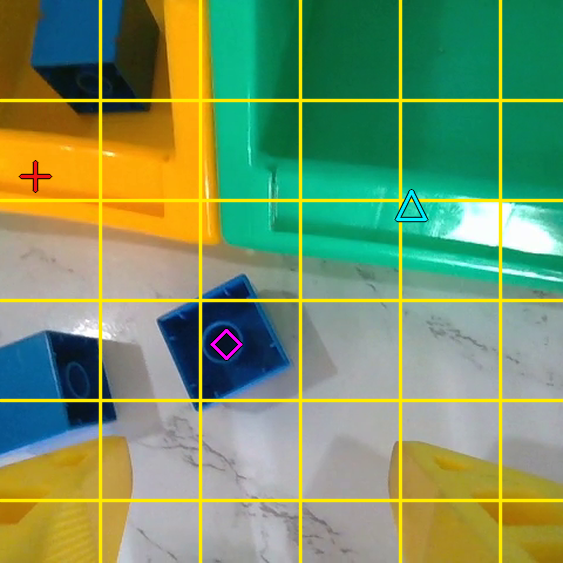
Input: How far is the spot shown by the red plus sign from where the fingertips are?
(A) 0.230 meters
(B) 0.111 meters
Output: B
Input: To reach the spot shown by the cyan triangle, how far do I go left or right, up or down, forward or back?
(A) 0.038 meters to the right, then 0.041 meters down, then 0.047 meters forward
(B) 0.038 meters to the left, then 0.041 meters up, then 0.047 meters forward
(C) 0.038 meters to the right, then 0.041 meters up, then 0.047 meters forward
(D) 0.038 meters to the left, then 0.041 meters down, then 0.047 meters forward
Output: C
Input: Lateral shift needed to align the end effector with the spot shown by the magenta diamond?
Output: 0.011 meters to the left.
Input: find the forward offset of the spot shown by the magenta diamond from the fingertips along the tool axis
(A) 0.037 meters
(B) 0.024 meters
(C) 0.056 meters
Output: C
